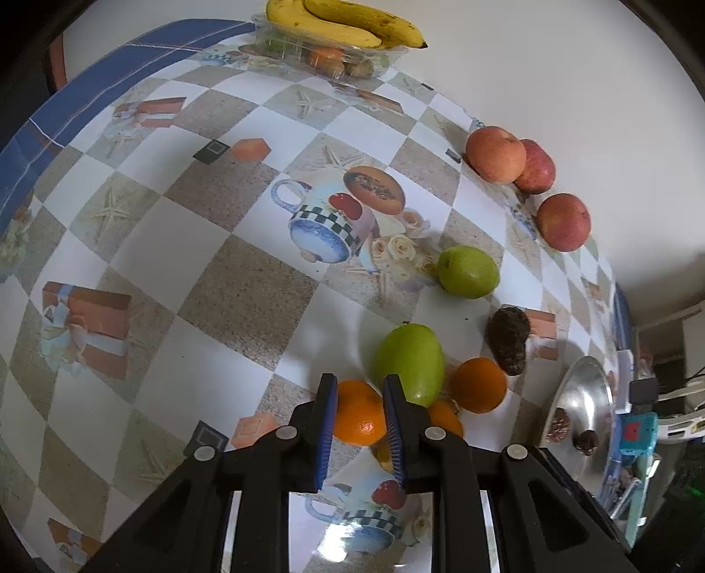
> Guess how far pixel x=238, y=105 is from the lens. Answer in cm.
17.5 cm
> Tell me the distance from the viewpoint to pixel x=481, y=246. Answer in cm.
21.8 cm
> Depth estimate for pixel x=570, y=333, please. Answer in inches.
9.6 in
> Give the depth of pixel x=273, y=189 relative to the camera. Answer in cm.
16.9 cm
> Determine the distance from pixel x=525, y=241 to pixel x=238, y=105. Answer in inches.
12.7 in
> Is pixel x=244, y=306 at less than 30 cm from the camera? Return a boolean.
true
